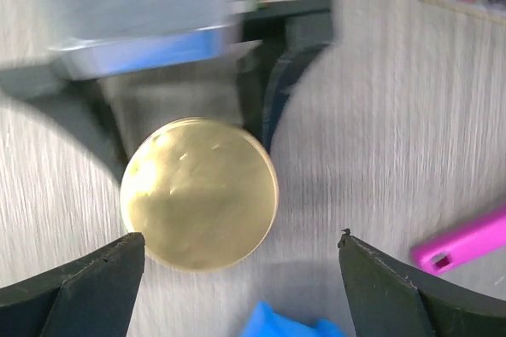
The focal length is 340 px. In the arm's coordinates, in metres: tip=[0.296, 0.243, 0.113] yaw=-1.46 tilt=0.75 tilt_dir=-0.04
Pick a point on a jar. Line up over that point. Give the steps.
Jar: pixel (241, 247)
Going straight down, the gripper lands at: (233, 229)
Error right in the picture: about 0.005 m
Error up in the picture: about -0.011 m
Picture right, in the arm's axes = (cos(yaw), sin(yaw)) = (cos(-1.46), sin(-1.46)) = (0.111, -0.994)
Picture up, in the arm's axes = (-sin(yaw), cos(yaw)) = (0.994, 0.111)
Move = error right * picture right + error up * picture up = 0.005 * (0.111, -0.994) + (-0.011) * (0.994, 0.111) = (-0.010, -0.006) m
Target = tip + move = (0.296, 0.243) + (-0.010, -0.006) = (0.286, 0.237) m
Length of the move = sqrt((-0.010)^2 + (-0.006)^2) = 0.012 m
Lined up before moving (within 0.02 m)? 0.012 < 0.02, so yes
